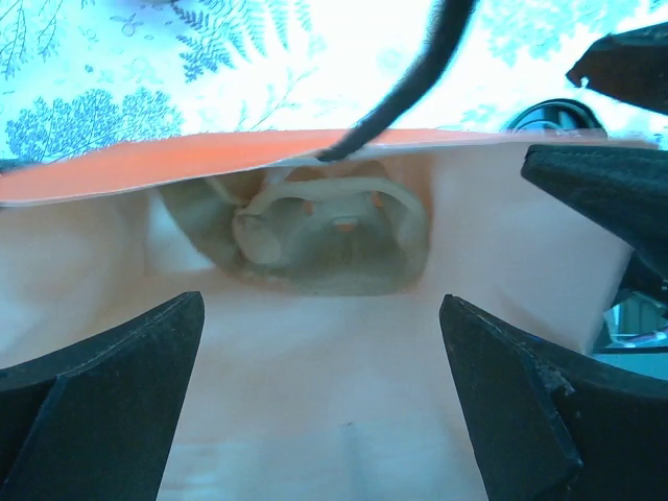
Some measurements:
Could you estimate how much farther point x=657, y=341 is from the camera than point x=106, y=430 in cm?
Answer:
35.4 cm
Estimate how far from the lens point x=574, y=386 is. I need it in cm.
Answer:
7.1 cm
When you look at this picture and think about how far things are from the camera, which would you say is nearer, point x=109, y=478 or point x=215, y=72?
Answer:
point x=109, y=478
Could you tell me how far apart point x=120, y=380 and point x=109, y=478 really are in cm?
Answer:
2.0 cm
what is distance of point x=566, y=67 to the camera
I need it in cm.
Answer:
35.0 cm
